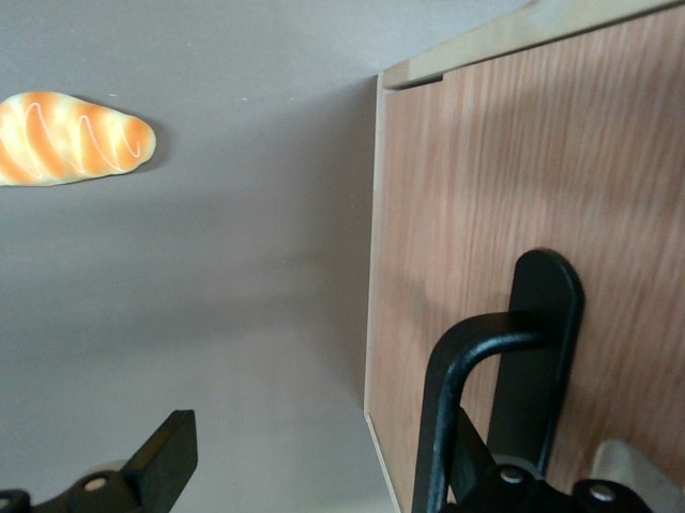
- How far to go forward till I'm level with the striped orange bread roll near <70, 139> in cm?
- 14.5 cm.
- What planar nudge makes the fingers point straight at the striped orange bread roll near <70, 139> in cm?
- Left by 17.8 cm, then up by 11.6 cm.
